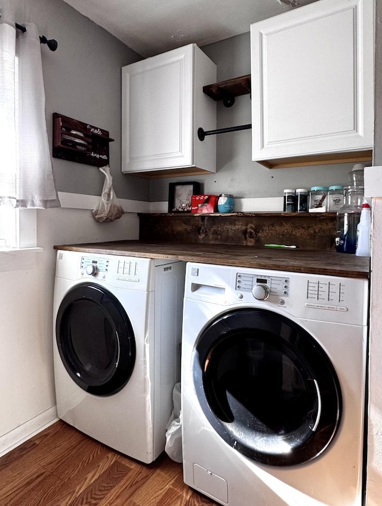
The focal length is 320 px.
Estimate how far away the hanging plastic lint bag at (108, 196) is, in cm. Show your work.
Opposite edges: (99, 168), (116, 219)
Real size: about 35.1 cm
Size in the image = sqrt((116 - 99)^2 + (219 - 168)^2) = 54 px
Distance = focal length * real size / size in the image = 320 * 35.1 / 54 = 208.0 cm
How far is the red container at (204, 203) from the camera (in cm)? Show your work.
Opposite edges: (190, 204), (217, 204)
Real size: about 17.5 cm
Size in the image = 217 - 190 = 27 px
Distance = focal length * real size / size in the image = 320 * 17.5 / 27 = 207.4 cm
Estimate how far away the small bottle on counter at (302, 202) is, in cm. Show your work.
Opposite edges: (302, 188), (302, 212)
Real size: about 13.6 cm
Size in the image = 212 - 188 = 24 px
Distance = focal length * real size / size in the image = 320 * 13.6 / 24 = 181.3 cm
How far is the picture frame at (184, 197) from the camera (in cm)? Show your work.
Opposite edges: (168, 193), (200, 193)
Real size: about 22.7 cm
Size in the image = 200 - 168 = 32 px
Distance = focal length * real size / size in the image = 320 * 22.7 / 32 = 227.0 cm
